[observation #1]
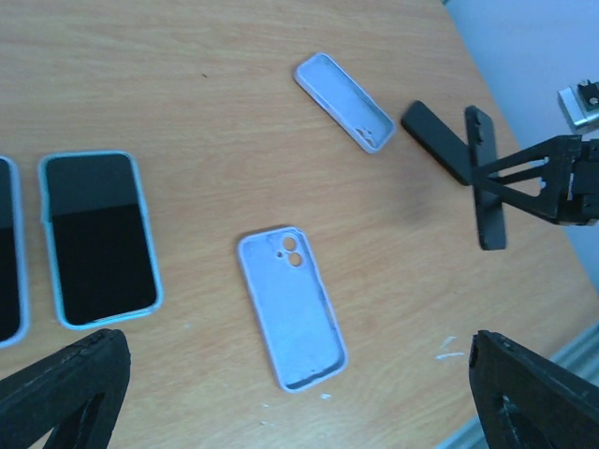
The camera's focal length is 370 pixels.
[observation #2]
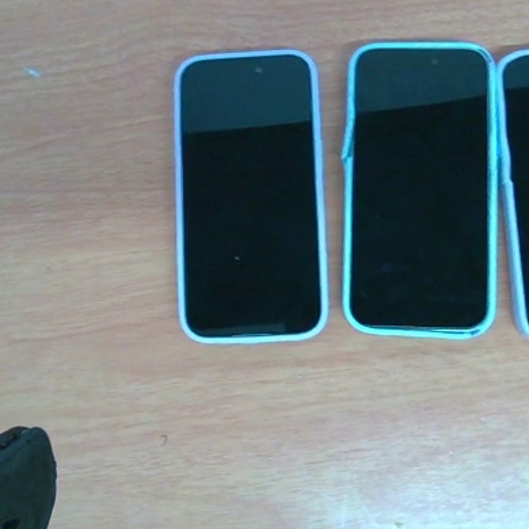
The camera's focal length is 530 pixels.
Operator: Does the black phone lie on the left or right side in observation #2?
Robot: right
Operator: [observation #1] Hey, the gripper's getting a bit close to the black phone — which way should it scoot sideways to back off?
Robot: right
